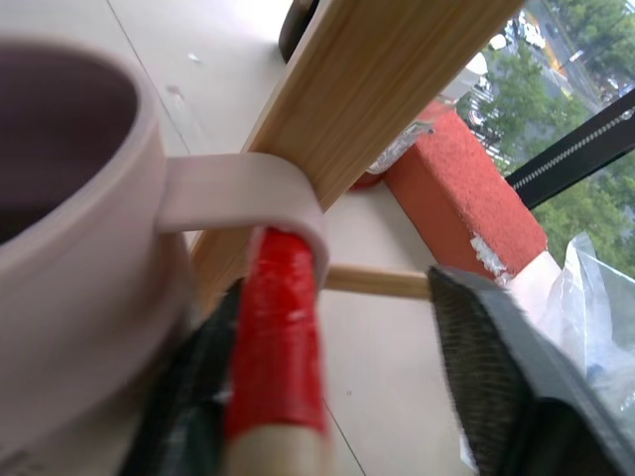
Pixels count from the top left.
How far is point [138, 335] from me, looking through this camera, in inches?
2.7 in
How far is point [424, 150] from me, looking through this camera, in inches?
14.0 in
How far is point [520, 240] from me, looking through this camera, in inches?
14.3 in
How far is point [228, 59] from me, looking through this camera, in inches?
13.9 in
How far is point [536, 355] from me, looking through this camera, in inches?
2.5 in
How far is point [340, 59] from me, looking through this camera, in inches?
3.0 in
